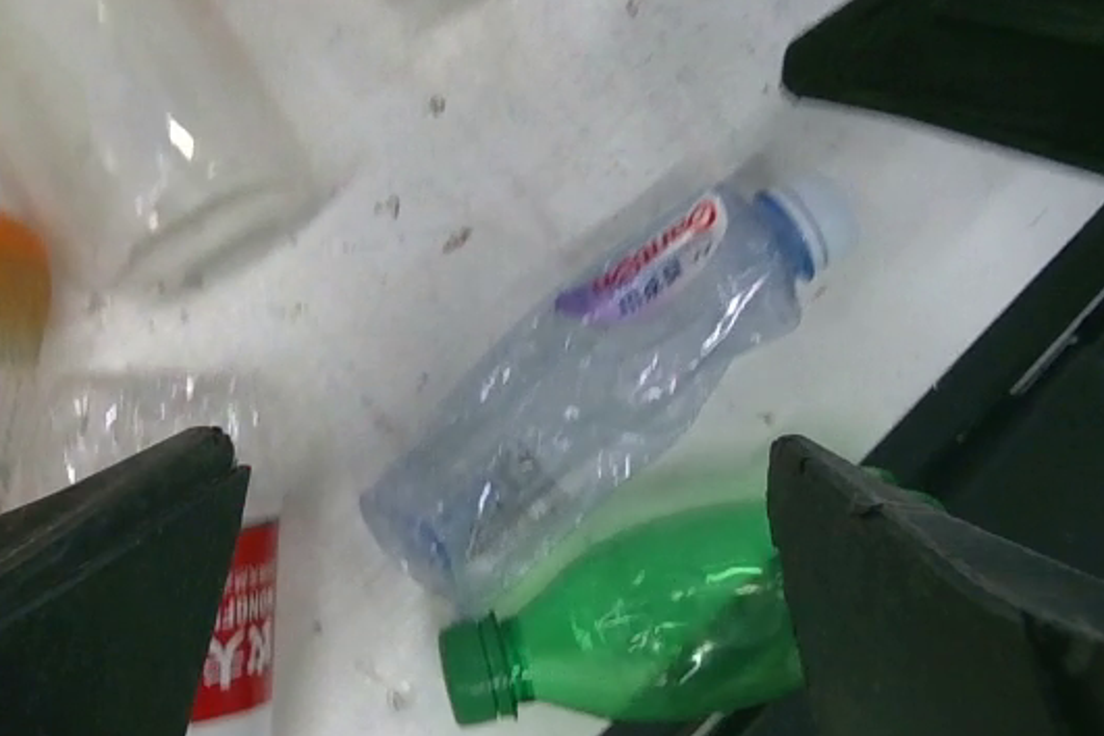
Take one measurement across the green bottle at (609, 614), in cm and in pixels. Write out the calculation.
Real span ≈ 5.3 cm
Edge pixels: (594, 547), (634, 719)
Span in pixels = √((634 − 594)² + (719 − 547)²) = 177 px
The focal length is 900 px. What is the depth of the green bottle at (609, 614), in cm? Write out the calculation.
Depth = focal length × real span / span in pixels = 900 × 5.3 / 177 = 26.9 cm
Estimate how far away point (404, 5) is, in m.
0.294
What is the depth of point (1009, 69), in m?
0.178
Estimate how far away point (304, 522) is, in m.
0.286
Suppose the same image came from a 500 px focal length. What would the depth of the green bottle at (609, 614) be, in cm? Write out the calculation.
Depth = focal length × real span / span in pixels = 500 × 5.3 / 177 = 15.0 cm
